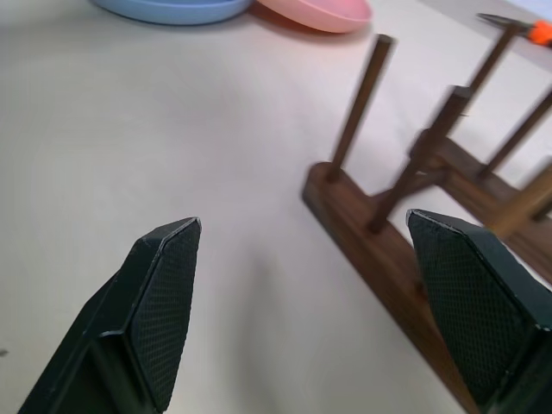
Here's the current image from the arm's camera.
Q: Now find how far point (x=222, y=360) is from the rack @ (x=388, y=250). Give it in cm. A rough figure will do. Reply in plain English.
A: The straight-line distance between the rack @ (x=388, y=250) and point (x=222, y=360) is 9 cm.
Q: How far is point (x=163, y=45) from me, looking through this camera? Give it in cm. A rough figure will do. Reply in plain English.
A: The scene depth at point (x=163, y=45) is 26 cm.
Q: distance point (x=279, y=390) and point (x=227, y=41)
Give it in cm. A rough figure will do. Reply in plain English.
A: In the real scene, point (x=279, y=390) and point (x=227, y=41) are separated by 26 cm, point to point.
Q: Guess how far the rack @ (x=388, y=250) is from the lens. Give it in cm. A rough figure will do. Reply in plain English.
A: Relative to the camera, the rack @ (x=388, y=250) sits at a depth of 15 cm.
